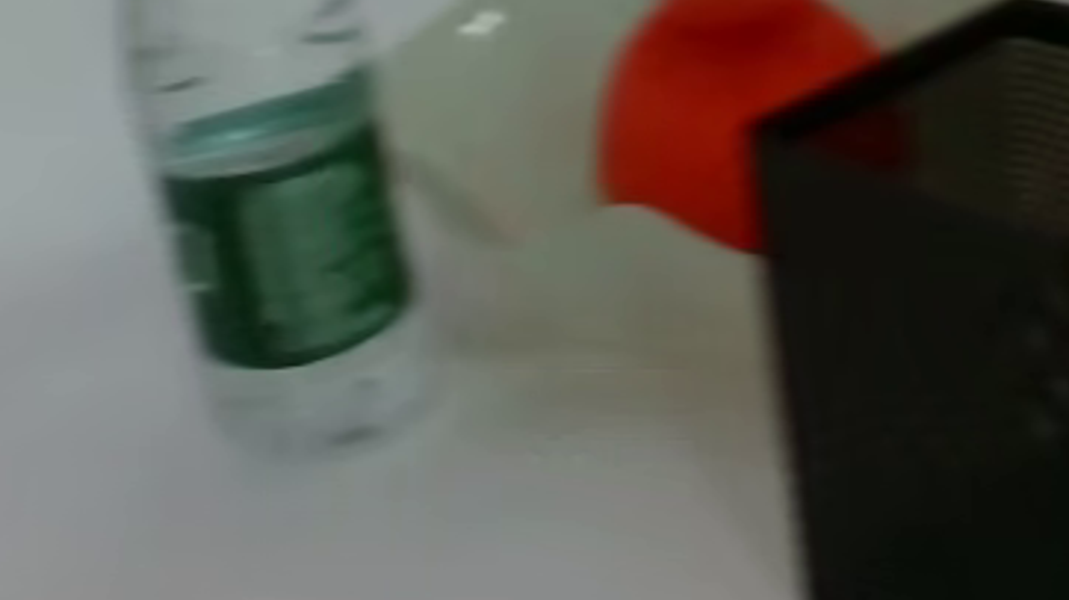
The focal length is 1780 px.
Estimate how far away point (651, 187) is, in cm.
49.6
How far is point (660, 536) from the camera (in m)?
0.397
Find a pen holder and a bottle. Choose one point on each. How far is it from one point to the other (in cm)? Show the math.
Pen holder: pixel (1011, 217), depth ≈ 27.4 cm
Bottle: pixel (243, 33), depth ≈ 41.7 cm
Difference in the image plane ≈ 12.8 cm
Depth difference = 41.7 - 27.4 = 14.3 cm
Total distance = sqrt(difference in the image plane^2 + depth difference^2) = sqrt(12.8^2 + 14.3^2) = 19.2 cm
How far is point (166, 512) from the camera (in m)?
0.448
